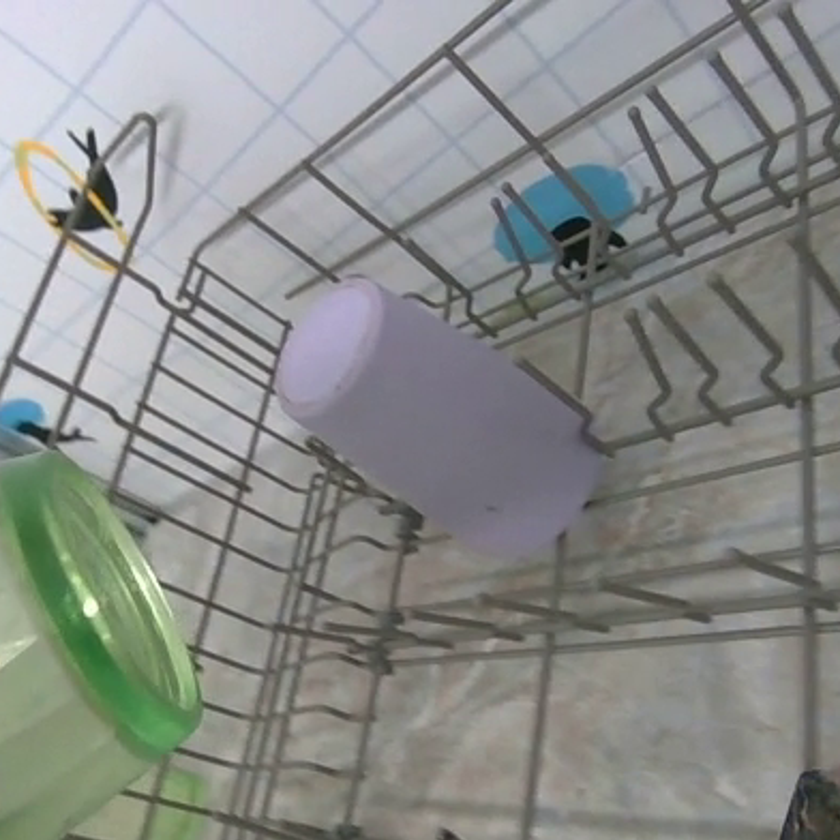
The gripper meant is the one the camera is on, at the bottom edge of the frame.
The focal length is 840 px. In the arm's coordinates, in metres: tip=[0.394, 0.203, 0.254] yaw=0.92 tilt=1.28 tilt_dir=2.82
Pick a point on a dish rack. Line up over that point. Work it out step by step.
Dish rack: at (504, 781)
Spot straight below the gripper: right of the picture
Offset right in the picture: about -0.169 m
Offset up in the picture: about 0.118 m
Picture right, in the arm's axes = (cos(yaw), sin(yaw)) = (cos(0.92), sin(0.92)) = (0.606, 0.796)
Picture up, in the arm's axes = (-sin(yaw), cos(yaw)) = (-0.796, 0.606)
Move = offset right * picture right + offset up * picture up = -0.169 * (0.606, 0.796) + 0.118 * (-0.796, 0.606) = (-0.196, -0.063) m
New position = tip + move = (0.394, 0.203) + (-0.196, -0.063) = (0.198, 0.140) m
Distance to move = sqrt((-0.196)^2 + (-0.063)^2) = 0.206 m
Lined up already (within 0.02 m)? 0.206 >= 0.02, so no
